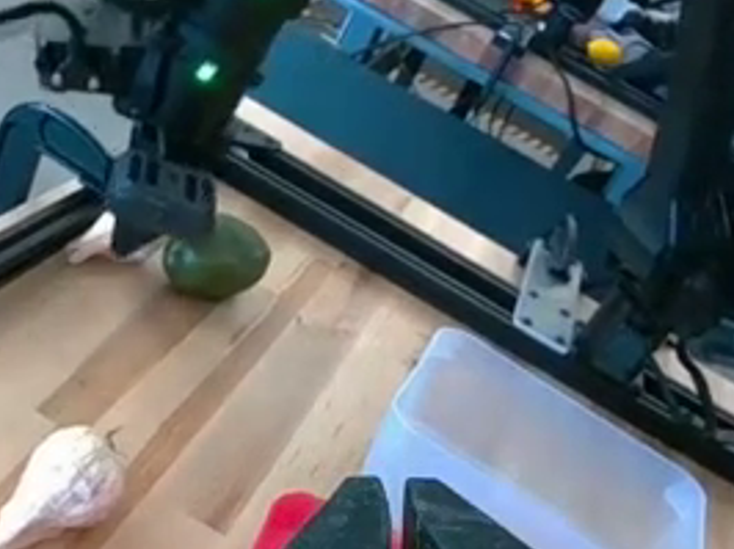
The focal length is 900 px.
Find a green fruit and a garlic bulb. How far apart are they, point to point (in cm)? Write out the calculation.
Green fruit: at (213, 266), depth: about 56.1 cm
Garlic bulb: at (73, 475), depth: about 37.9 cm
Offset in the image plane: about 11.6 cm
Depth offset = 56.1 - 37.9 = 18.2 cm
Total distance = sqrt(offset in the image plane^2 + depth offset^2) = sqrt(11.6^2 + 18.2^2) = 21.6 cm
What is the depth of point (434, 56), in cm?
161.7
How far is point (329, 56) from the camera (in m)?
1.65
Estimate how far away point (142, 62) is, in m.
0.46
